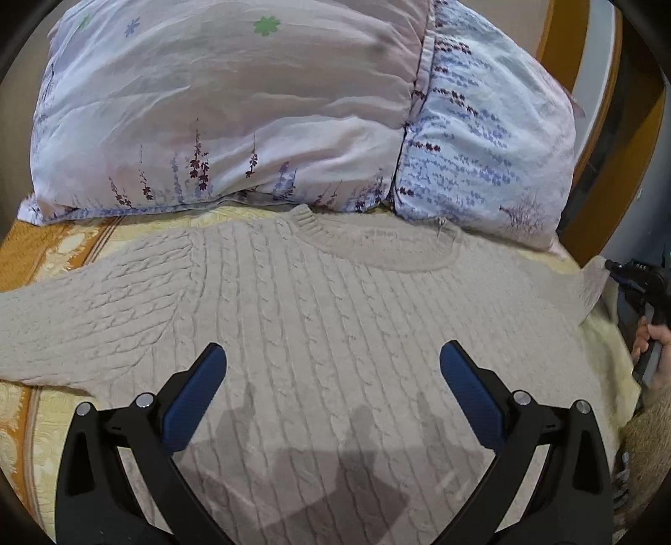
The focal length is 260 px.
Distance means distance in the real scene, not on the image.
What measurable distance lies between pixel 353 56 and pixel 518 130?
10.08 inches

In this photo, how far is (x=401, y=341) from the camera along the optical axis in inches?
7.57

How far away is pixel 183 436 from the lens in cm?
6.2

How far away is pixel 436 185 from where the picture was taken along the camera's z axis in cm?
29.2

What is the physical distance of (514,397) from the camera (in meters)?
0.061

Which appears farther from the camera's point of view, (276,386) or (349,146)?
(349,146)

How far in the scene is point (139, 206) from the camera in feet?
0.736

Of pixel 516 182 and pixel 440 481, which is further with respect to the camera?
pixel 516 182

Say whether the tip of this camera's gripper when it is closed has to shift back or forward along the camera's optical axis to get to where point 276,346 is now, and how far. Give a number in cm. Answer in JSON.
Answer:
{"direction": "forward", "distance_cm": 3.6}

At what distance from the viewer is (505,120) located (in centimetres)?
25.4

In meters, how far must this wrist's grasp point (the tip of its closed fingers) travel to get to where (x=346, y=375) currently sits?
0.047

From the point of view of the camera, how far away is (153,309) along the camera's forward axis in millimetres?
153

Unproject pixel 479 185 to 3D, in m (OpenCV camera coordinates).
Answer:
(0.197, -0.120, 0.294)

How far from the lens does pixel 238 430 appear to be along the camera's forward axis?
12.0cm

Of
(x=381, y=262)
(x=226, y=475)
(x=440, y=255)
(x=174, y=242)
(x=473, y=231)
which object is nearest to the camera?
(x=226, y=475)

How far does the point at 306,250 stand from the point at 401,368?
135mm

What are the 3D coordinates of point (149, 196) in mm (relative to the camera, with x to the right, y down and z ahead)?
(-199, -83, 217)

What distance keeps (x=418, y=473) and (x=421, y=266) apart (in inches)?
7.89

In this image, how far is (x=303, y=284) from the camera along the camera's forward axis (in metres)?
0.211

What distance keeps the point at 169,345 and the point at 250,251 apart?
0.356ft

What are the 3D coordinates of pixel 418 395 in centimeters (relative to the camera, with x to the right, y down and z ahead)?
(5.9, 8.5, 16.1)

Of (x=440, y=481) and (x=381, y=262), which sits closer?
(x=440, y=481)

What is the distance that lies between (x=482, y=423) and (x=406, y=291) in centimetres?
17.2

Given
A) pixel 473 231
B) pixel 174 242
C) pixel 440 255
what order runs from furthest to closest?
pixel 473 231, pixel 440 255, pixel 174 242

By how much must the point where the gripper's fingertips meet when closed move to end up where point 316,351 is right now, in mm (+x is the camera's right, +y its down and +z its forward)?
(-12, 18, 41)

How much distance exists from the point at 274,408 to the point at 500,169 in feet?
1.239

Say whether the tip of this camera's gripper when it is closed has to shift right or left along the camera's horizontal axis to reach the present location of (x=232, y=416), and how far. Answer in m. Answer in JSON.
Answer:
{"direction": "left", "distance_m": 0.059}
